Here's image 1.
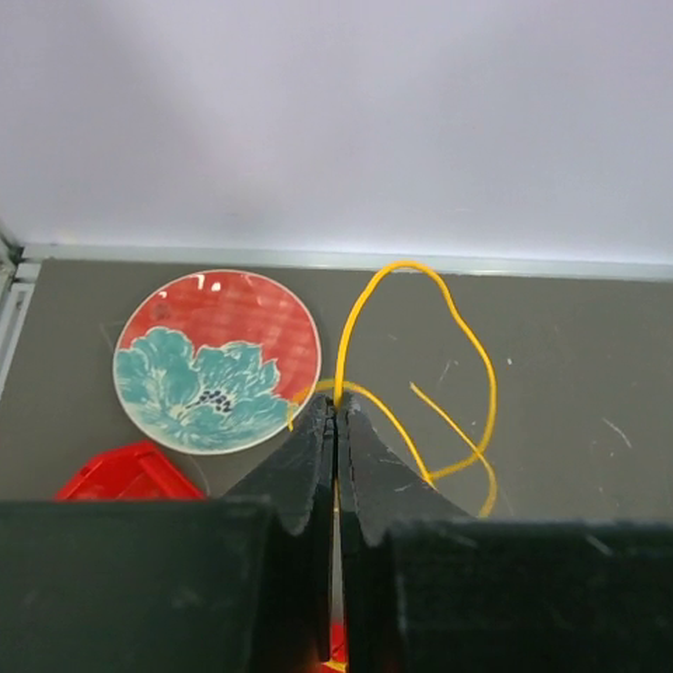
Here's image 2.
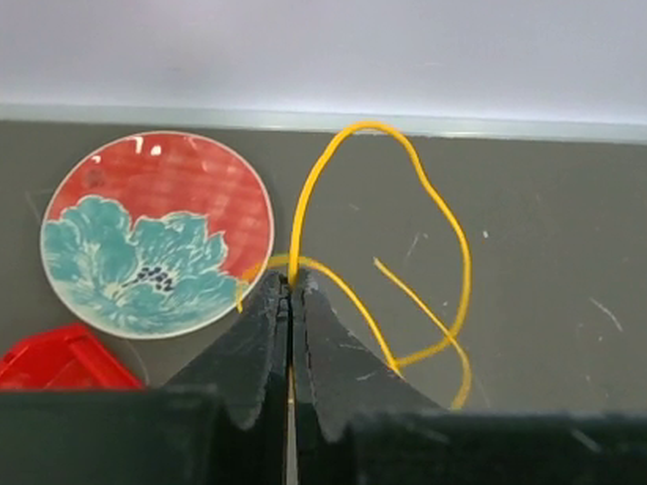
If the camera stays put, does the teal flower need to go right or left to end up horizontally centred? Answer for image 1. right
